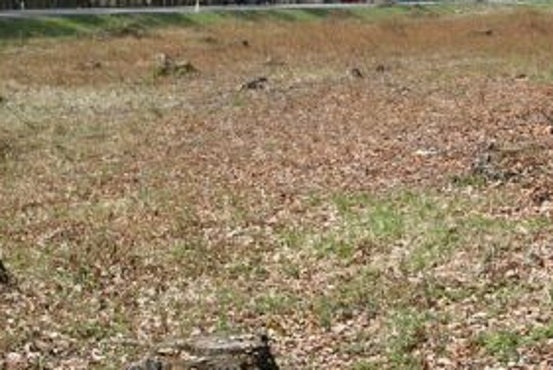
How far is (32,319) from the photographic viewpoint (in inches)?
365

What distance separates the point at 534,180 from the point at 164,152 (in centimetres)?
767

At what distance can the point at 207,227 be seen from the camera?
12204 millimetres

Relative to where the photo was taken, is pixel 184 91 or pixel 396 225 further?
pixel 184 91

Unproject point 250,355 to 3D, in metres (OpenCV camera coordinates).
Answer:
(-0.18, 1.16, 7.19)

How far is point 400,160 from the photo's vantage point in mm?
14376

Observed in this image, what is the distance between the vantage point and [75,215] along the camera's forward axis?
1307cm

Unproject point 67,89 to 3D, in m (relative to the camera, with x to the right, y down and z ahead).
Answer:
(-5.67, -2.59, 27.93)

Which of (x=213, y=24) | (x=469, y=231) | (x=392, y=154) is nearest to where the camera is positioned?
(x=469, y=231)

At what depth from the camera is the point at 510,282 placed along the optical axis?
9034 mm

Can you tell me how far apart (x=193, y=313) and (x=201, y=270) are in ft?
4.31

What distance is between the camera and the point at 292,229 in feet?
38.3

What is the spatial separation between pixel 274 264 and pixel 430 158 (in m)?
4.11

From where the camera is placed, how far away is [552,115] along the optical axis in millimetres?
15922

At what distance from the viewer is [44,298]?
987 cm

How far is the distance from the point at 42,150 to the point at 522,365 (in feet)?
41.3

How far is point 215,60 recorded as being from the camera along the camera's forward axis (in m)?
35.9

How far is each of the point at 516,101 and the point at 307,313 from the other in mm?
10771

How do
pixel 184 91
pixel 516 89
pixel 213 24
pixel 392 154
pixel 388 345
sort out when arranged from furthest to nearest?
pixel 213 24 → pixel 184 91 → pixel 516 89 → pixel 392 154 → pixel 388 345

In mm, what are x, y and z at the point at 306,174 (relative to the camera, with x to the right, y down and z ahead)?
(403, -153, 14506)

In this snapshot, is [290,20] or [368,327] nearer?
[368,327]

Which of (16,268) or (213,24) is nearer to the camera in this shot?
(16,268)

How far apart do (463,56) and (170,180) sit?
68.0 feet
